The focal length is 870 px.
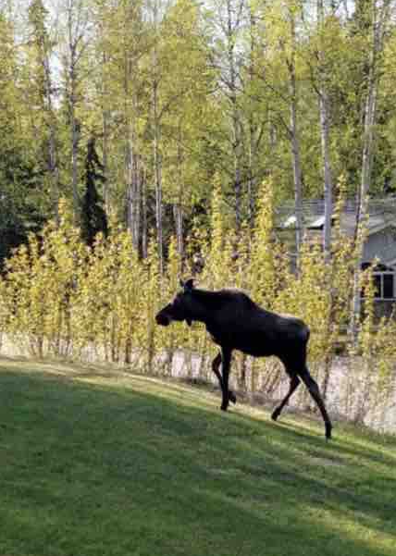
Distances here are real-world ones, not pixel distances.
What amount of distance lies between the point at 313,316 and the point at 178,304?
293 centimetres

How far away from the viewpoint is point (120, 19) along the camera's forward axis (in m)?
29.3

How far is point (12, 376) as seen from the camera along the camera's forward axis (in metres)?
11.0

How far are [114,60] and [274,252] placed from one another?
17961 mm

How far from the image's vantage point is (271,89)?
73.2ft

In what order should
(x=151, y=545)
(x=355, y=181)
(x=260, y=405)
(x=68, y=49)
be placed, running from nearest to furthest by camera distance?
(x=151, y=545) < (x=260, y=405) < (x=68, y=49) < (x=355, y=181)

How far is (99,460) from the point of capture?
306 inches

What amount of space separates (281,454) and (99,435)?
191cm

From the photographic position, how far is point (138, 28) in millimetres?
29294

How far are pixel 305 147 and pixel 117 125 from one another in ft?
24.7

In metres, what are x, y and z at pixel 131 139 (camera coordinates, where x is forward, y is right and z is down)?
(30.03, -2.26, -4.73)

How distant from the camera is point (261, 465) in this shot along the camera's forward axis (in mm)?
8432

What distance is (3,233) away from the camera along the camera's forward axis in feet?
122

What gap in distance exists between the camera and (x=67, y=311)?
15.2 metres

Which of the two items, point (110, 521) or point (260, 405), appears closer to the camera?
point (110, 521)

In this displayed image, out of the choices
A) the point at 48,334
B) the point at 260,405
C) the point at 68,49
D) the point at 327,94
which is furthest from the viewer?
the point at 68,49

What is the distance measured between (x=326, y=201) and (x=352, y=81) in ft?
16.3

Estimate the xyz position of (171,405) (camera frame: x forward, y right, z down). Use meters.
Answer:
(10.32, -0.32, 1.53)

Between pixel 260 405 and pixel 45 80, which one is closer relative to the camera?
pixel 260 405

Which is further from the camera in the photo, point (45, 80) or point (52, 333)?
point (45, 80)

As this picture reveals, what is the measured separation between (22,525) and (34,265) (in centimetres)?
977

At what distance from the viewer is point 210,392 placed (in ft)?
40.3

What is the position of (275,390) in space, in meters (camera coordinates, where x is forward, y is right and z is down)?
(12.92, 1.16, 1.69)
